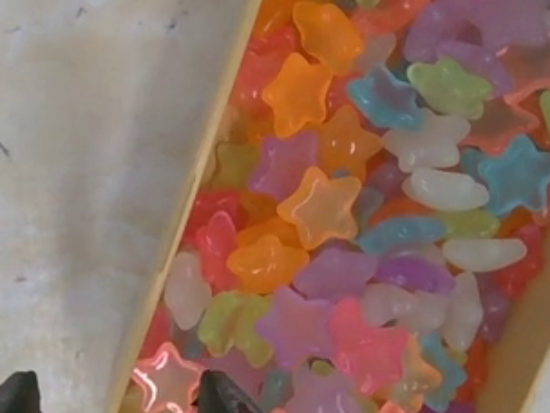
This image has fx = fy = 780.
<question>Estimate the camera's range to the surface at (500, 118). I need it in meters.</question>
<answer>0.217m</answer>
<question>0.33m: is the surface at (181, 372) farther than that from the camera? True or false?</question>
<answer>false</answer>
<question>Estimate how far from the lens the surface at (9, 283) is. I need it in meters.</question>
<answer>0.226m</answer>
<question>I want to know how far the surface at (203, 200) is from the camera. I need it in meters.</question>
<answer>0.209m</answer>
<question>the depth at the surface at (350, 270), in meters?</question>
<answer>0.212m</answer>
